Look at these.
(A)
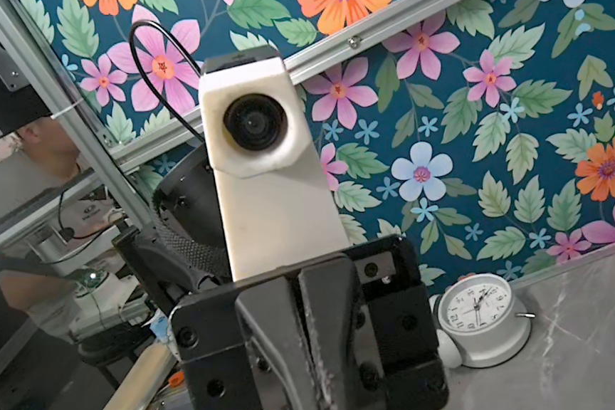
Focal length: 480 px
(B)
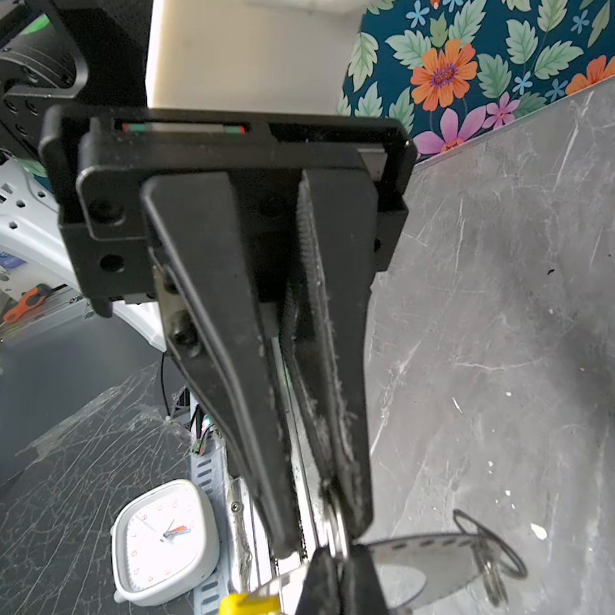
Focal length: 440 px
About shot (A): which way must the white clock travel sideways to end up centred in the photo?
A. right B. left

B. left

